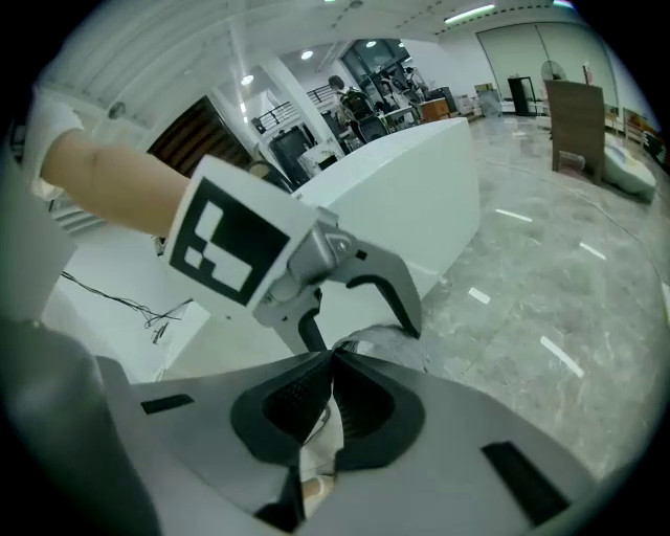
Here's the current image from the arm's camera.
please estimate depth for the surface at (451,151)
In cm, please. Approximately 38.9 cm
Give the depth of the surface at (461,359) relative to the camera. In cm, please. Approximately 42.2 cm
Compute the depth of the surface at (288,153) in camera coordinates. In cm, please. Approximately 213.8 cm
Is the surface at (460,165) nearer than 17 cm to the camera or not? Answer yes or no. No
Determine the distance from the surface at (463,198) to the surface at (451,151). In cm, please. Approximately 21.5 cm
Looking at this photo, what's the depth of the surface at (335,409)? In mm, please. Approximately 546 mm
